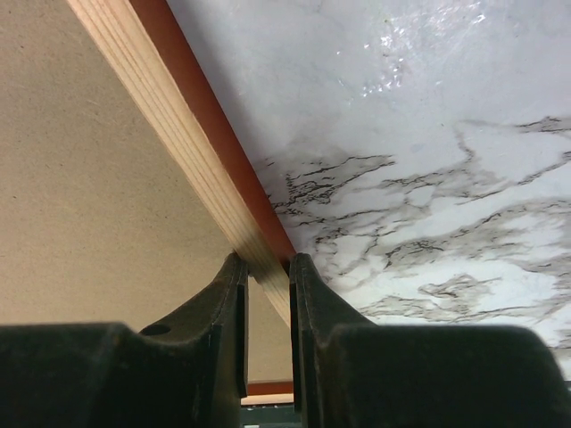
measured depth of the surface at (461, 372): 0.03 meters
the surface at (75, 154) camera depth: 0.13 meters
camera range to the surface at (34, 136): 0.12 meters
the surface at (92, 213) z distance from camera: 0.15 meters
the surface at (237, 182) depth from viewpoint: 0.12 meters
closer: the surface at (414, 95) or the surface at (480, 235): the surface at (414, 95)
